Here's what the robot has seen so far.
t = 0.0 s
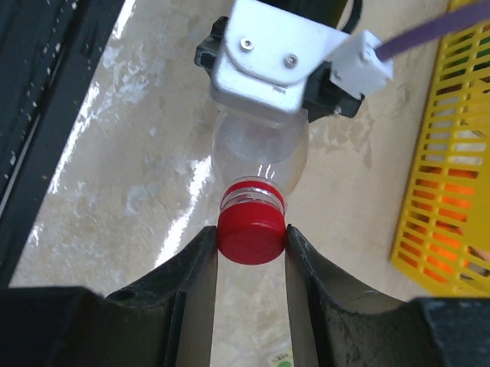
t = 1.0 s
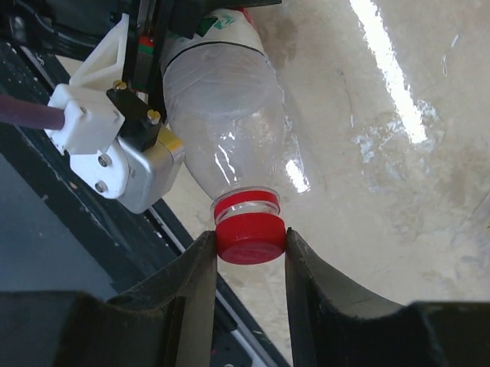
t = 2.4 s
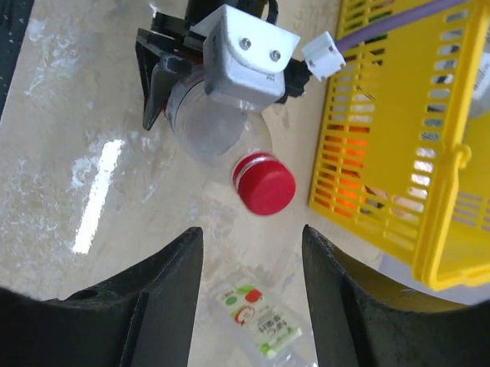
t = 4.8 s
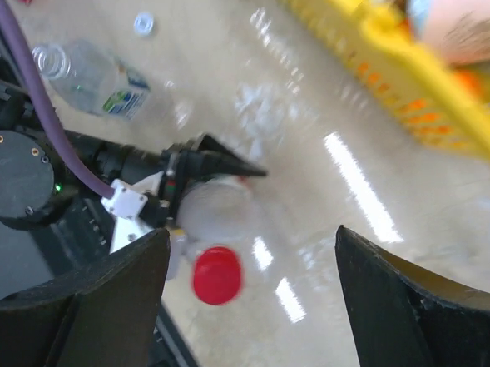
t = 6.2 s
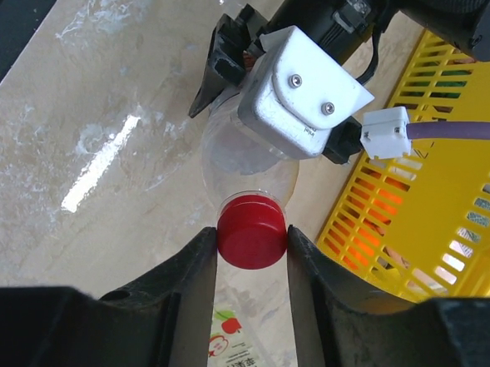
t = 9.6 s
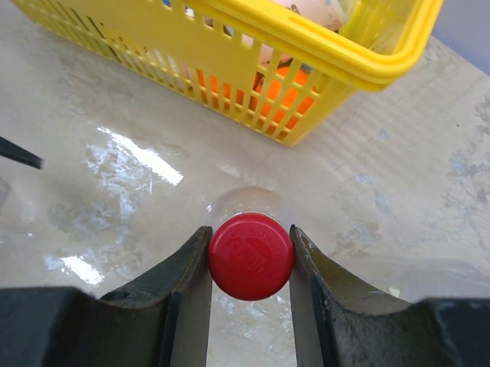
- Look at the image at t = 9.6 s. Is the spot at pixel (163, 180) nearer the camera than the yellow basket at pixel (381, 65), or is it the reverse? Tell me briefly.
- Going with the yellow basket at pixel (381, 65).
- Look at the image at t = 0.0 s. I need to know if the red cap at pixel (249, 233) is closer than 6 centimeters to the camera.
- no
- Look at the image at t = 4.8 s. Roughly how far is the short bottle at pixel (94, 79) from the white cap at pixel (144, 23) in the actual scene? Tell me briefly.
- 18.8 centimeters or so.
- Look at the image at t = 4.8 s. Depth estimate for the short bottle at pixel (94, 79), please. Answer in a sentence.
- The camera is 32.9 centimeters from the short bottle at pixel (94, 79).
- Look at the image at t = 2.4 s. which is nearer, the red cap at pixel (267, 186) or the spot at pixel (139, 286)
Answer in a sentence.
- It's the spot at pixel (139, 286).
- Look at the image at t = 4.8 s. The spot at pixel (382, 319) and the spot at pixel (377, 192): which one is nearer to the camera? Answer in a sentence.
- Pretty sure it's the spot at pixel (382, 319).
